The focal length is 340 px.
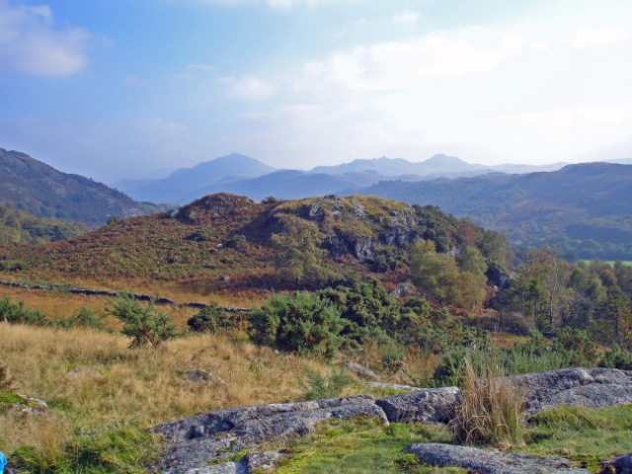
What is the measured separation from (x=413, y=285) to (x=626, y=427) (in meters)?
31.3

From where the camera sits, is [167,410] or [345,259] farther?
[345,259]

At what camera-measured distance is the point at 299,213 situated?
44344 mm

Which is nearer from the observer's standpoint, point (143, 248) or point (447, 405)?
point (447, 405)

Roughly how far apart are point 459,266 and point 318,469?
36612 millimetres

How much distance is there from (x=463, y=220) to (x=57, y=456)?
2260 inches

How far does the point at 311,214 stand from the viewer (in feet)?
143

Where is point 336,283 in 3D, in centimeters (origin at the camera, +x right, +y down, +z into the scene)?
(171, 395, 2842)

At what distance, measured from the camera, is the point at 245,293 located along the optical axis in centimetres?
2728

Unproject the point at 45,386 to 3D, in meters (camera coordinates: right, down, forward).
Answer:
(-3.96, 2.20, 4.95)

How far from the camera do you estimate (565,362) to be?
832 centimetres

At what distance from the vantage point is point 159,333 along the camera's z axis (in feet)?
24.1

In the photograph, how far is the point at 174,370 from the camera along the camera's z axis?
19.4ft

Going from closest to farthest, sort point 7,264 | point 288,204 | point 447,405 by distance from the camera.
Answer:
point 447,405
point 7,264
point 288,204

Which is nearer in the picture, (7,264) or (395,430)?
(395,430)

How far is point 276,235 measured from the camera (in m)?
34.4

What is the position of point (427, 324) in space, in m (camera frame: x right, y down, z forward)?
(5.20, 4.09, 15.79)

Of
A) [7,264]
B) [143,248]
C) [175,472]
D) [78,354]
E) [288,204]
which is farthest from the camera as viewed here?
[288,204]

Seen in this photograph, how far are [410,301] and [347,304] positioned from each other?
5005 millimetres

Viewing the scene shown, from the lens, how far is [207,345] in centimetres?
788

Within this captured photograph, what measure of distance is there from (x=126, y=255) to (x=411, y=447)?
3626cm

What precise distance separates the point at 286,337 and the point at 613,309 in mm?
30432

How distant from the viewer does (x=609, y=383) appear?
466cm
